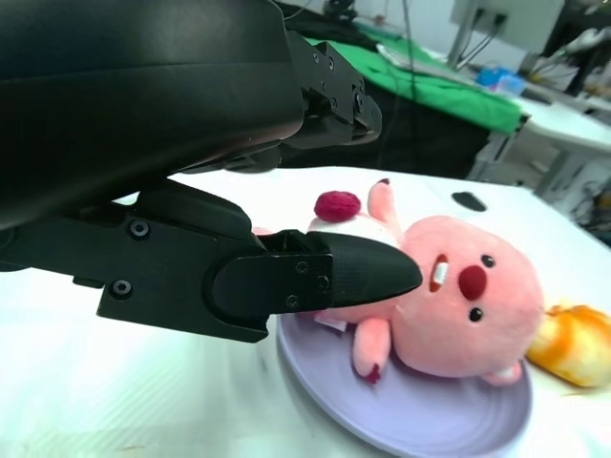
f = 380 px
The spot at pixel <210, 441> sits 219 millimetres from the camera.
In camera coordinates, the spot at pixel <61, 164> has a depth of 56 millimetres.
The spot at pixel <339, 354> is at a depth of 291 millimetres.
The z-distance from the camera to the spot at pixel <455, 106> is 893 millimetres.
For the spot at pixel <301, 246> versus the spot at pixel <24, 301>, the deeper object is the spot at pixel <24, 301>.
